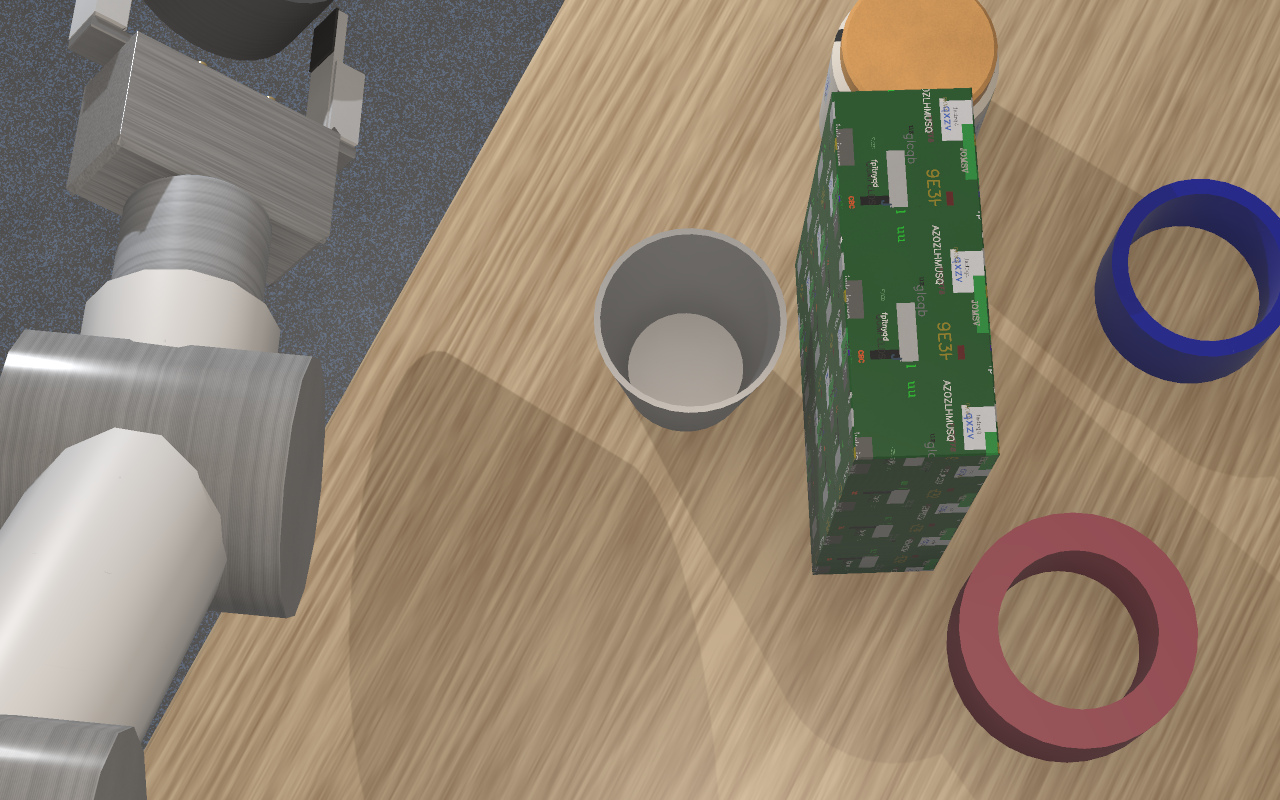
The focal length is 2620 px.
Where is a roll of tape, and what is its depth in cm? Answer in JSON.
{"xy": [1127, 579], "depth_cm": 125.6}
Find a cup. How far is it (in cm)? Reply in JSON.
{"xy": [689, 326], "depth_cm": 132.0}
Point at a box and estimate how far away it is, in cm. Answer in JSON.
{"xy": [894, 331], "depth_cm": 108.3}
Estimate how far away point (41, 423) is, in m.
0.967
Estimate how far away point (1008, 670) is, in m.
1.230
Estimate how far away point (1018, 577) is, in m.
1.266
